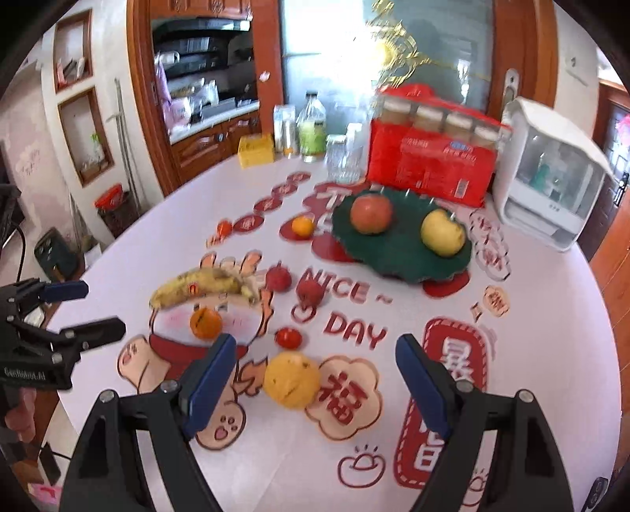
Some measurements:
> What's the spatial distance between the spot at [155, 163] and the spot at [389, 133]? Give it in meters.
roughly 1.220 meters
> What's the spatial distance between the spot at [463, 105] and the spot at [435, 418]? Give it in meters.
roughly 0.698 meters
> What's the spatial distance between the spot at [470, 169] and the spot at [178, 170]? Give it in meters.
roughly 1.405 meters
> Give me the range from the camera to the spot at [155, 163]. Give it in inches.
Around 39.4 inches.
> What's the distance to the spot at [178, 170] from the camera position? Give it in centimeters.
Its depth is about 115.3 centimeters.
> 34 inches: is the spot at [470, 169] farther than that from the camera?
No
